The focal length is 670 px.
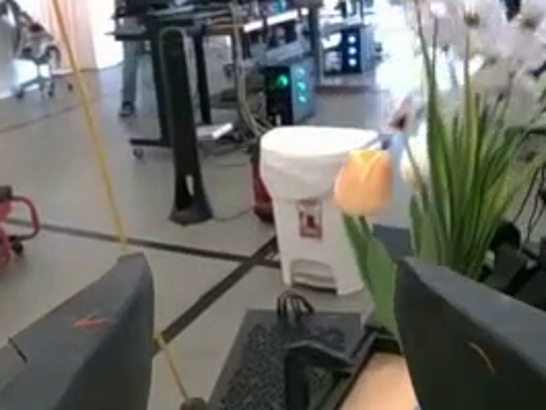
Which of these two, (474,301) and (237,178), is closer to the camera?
(474,301)

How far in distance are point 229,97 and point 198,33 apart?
74.1 centimetres

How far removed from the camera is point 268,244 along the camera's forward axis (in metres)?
3.418

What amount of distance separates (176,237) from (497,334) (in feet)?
11.561

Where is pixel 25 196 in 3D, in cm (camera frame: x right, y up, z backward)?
(-147.4, 4.9, -387.3)

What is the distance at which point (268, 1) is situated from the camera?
5204 mm

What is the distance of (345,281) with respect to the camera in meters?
2.779

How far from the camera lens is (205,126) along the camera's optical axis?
5024 millimetres

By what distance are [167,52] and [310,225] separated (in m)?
1.557

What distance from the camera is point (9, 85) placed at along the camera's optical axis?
6186 mm

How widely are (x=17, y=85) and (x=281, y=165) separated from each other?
14.560 ft

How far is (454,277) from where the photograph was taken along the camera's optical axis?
9.9 centimetres

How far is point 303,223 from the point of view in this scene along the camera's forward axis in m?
2.746

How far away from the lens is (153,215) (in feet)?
12.847

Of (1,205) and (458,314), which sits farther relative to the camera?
(1,205)

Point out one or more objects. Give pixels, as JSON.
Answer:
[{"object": "cream tulip bud", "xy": [367, 180]}]

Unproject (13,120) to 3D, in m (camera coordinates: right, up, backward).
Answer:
(-2.371, 0.770, -5.899)
